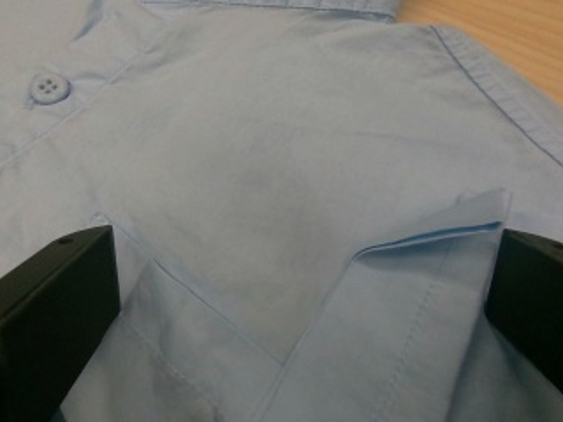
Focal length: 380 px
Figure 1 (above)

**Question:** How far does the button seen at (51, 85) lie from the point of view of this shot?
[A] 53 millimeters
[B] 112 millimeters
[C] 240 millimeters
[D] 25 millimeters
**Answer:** B

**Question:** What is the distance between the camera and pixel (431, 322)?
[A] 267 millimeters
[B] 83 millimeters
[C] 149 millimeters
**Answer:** B

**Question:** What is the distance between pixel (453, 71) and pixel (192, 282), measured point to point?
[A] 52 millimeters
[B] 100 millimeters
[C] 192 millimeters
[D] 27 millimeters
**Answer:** B

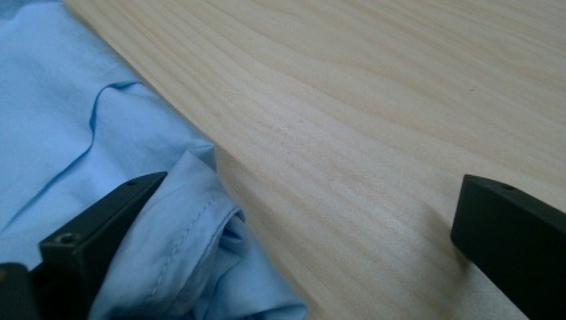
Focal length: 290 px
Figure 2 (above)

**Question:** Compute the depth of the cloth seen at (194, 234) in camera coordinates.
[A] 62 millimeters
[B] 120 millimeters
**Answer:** A

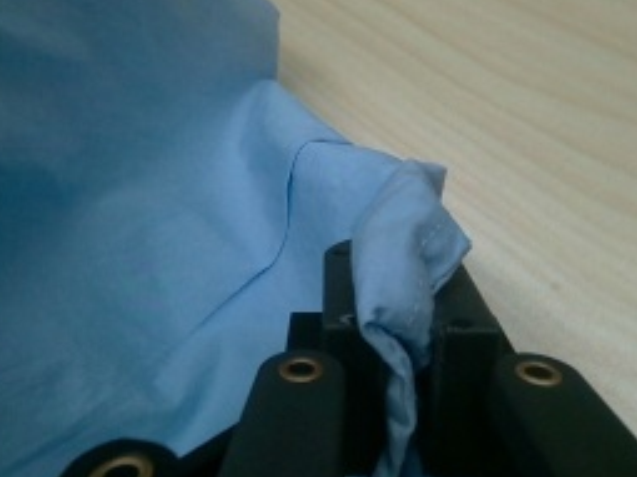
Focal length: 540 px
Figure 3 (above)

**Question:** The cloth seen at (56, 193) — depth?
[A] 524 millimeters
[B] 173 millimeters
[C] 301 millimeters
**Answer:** B

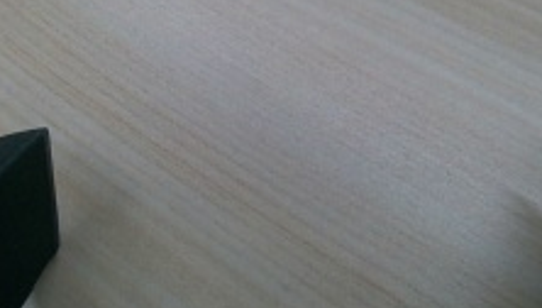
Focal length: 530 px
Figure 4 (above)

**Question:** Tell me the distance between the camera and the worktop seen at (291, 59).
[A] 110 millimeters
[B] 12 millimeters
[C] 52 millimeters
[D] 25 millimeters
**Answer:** A

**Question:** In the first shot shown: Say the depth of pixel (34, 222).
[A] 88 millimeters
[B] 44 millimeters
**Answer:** A

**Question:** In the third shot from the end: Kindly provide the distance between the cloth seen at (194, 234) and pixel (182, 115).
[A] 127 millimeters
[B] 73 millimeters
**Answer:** B

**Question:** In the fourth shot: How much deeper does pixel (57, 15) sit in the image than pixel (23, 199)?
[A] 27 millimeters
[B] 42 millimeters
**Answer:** B

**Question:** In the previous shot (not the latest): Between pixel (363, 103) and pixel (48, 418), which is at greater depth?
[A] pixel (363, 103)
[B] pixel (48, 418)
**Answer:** A

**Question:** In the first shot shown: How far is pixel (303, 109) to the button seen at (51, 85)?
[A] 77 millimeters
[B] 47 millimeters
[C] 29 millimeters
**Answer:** A

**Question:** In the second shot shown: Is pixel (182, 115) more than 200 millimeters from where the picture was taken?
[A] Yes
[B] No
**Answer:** B

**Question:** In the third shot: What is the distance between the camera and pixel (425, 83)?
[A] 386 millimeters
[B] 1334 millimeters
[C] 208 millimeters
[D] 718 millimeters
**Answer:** C

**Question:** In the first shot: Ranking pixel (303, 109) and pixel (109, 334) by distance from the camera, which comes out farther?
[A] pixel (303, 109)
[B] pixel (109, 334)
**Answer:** A

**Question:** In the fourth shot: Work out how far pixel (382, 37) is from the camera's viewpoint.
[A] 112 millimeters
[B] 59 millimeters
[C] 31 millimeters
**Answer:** A

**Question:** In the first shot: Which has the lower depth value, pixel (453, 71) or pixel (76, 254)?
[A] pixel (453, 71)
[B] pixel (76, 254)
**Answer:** B

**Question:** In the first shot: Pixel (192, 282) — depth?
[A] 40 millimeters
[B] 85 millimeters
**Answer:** B

